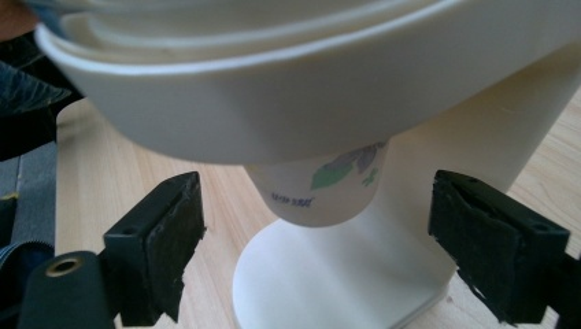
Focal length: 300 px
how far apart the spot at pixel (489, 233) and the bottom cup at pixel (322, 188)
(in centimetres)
4.5 cm
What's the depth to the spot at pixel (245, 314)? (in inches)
7.3 in
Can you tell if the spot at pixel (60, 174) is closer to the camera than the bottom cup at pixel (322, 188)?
nope
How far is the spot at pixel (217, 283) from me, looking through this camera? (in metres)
0.212 m
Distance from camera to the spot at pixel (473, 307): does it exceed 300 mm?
nope
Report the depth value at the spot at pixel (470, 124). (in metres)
0.097 m
